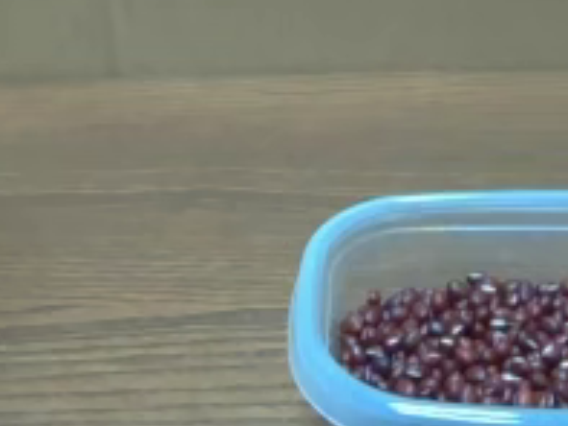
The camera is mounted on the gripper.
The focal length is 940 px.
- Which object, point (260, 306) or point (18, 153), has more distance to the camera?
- point (18, 153)
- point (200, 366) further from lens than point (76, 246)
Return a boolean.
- false
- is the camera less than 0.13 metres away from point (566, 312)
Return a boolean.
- false
